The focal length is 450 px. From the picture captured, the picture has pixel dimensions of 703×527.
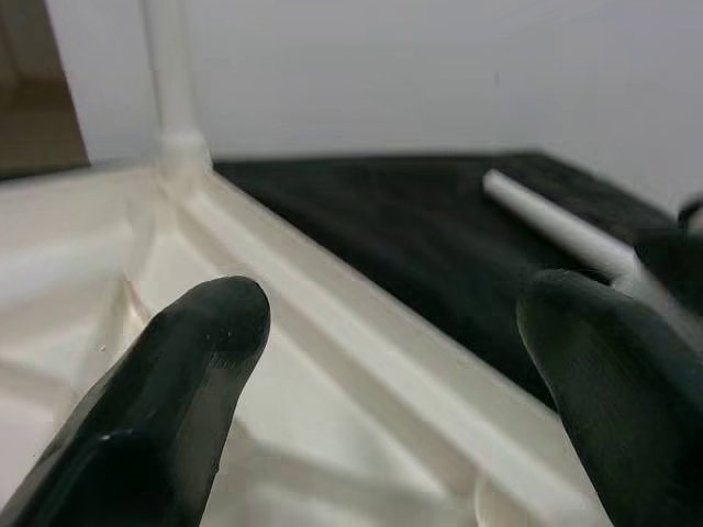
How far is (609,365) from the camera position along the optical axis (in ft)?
0.230

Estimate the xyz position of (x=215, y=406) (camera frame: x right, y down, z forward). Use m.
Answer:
(-0.022, 0.023, 0.070)

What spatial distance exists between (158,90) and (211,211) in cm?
17.5

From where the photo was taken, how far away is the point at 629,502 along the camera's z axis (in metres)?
0.067

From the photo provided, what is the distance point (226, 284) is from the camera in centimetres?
9.3

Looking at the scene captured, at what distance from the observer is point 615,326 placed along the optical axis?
7.1cm

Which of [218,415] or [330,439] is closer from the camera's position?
[218,415]

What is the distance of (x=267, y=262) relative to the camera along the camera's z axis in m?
0.338

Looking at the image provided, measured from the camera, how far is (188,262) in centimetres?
33.4

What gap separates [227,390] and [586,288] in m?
0.068

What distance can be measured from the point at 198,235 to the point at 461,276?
215 millimetres

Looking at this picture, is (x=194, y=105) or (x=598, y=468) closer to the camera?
(x=598, y=468)

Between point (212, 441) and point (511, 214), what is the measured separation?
43.6 centimetres

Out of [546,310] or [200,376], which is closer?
[200,376]

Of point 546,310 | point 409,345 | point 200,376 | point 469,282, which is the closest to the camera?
point 200,376

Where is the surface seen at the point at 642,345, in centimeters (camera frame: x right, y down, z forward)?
(4.3, 1.2, 6.6)

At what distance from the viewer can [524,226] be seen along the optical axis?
44.6cm

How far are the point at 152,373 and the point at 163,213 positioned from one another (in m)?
0.343

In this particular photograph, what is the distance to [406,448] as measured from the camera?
217 millimetres

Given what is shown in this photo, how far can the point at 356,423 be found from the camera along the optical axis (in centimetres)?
22.9

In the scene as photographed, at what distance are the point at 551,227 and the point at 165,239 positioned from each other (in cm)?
33.4

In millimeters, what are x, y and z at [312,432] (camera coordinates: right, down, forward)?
(-21, 86, 226)

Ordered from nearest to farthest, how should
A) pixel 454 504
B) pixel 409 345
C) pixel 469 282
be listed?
pixel 454 504 → pixel 409 345 → pixel 469 282
